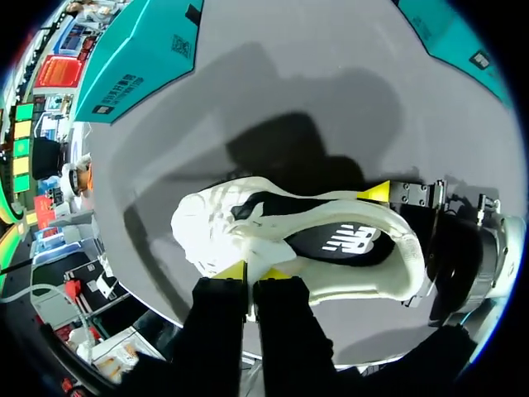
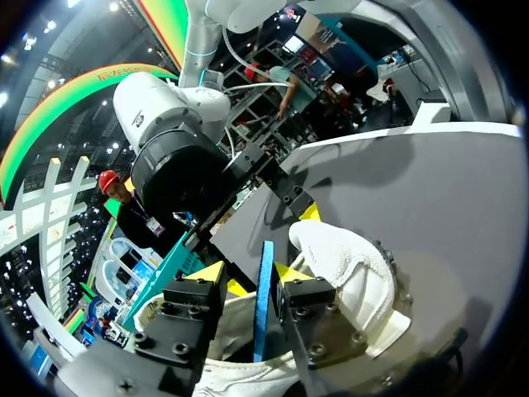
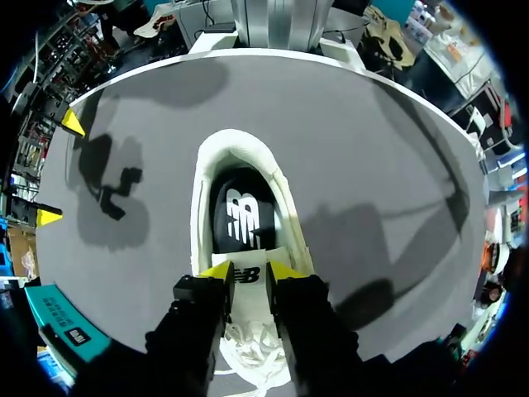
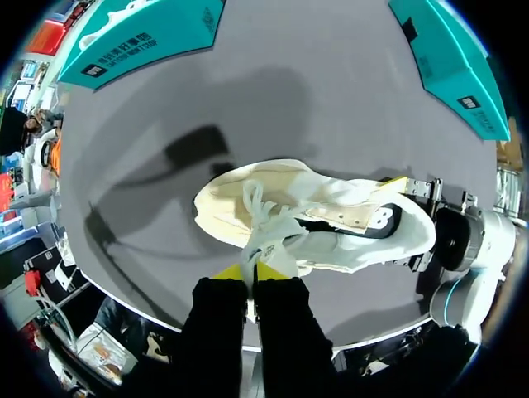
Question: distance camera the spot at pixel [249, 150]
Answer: 9.1in

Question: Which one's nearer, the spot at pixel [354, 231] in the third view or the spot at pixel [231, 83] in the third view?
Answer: the spot at pixel [354, 231] in the third view

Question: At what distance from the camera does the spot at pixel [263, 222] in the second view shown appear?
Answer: 20.3in

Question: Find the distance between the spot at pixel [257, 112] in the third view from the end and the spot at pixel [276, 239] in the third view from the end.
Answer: 84.8in

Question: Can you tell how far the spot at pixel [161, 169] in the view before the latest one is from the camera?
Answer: 8.6in

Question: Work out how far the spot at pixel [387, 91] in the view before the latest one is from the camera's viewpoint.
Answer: 9.5in

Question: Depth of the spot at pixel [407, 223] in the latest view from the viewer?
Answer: 6.6in

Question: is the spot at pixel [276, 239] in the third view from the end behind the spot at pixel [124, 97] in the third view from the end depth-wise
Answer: yes

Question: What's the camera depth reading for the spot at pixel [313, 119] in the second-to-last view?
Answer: 8.9in

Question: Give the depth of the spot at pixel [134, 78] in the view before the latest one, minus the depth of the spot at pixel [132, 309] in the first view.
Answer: -39.7in

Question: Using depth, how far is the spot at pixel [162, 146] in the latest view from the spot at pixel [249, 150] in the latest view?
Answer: 5.7in

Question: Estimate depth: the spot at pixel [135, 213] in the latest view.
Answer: 10.7in

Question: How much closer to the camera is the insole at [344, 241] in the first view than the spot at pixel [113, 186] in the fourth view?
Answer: 4.5in

